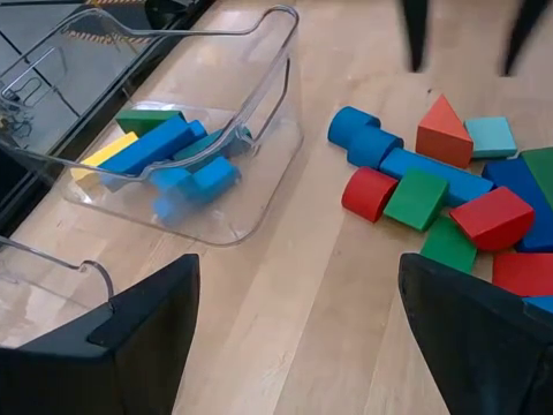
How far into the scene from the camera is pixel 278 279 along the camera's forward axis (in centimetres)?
26.0

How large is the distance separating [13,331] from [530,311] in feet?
1.083

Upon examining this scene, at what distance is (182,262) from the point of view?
0.098 metres

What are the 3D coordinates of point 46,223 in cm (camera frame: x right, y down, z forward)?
(-21.7, 1.5, 34.2)

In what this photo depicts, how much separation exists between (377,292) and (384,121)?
6.44 inches

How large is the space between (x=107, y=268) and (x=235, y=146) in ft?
0.497

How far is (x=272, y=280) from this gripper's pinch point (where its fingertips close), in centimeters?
15.4

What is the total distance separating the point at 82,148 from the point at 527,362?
0.438 metres

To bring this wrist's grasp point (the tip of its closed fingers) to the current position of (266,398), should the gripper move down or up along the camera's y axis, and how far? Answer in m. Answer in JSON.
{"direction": "down", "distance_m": 0.090}

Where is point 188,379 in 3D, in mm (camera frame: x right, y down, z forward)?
(-55, 108, 229)

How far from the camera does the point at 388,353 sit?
217 millimetres

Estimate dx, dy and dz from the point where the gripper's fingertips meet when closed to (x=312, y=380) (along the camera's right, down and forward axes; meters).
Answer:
(0.015, 0.080, 0.106)

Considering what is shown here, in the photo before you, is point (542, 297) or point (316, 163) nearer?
point (542, 297)

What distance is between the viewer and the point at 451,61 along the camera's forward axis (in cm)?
36.5

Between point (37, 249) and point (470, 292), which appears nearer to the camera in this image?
point (470, 292)

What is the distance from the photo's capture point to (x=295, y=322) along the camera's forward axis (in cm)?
23.9

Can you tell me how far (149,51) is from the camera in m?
0.475

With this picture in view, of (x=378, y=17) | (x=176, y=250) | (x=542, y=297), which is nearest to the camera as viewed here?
(x=542, y=297)

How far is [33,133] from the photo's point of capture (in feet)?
1.201

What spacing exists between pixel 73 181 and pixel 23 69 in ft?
0.401

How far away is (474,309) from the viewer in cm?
7.3

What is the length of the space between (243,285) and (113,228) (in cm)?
13.7

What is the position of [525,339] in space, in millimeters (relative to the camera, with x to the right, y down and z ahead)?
(41, 22, 62)

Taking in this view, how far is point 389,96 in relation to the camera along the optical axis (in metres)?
0.354

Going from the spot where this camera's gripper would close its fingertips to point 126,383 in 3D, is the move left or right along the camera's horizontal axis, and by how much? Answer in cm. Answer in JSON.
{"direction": "left", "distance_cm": 3.2}

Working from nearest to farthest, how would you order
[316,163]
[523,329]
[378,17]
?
[523,329] → [316,163] → [378,17]

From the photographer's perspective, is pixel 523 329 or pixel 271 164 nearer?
pixel 523 329
